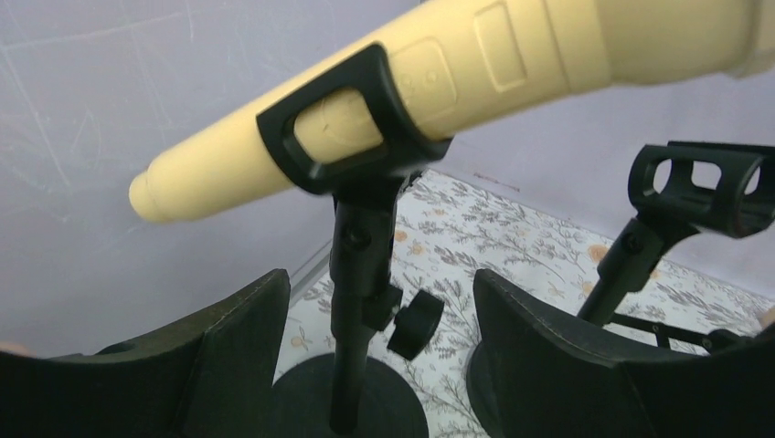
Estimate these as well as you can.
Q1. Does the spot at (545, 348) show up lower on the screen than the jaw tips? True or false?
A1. true

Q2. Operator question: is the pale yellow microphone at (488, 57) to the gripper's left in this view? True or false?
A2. false

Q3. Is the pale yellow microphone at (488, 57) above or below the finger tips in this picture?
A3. above

